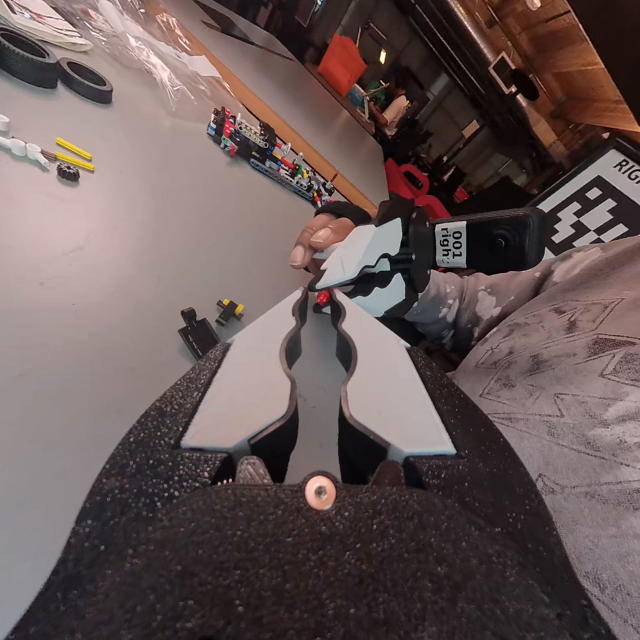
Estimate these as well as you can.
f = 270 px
<question>Camera-wise, point (x=449, y=195) or the part-built chassis at (x=268, y=149), which is closer?</question>
<answer>the part-built chassis at (x=268, y=149)</answer>
<question>Tell me how far into the scene point (x=93, y=264) sits, measured from the camera.</question>
<answer>18.6 centimetres</answer>
<question>Estimate depth: point (x=317, y=212).</question>
<answer>21.3 centimetres</answer>
<question>Distance of point (x=532, y=298) from the lens?</question>
<answer>33.1 centimetres</answer>
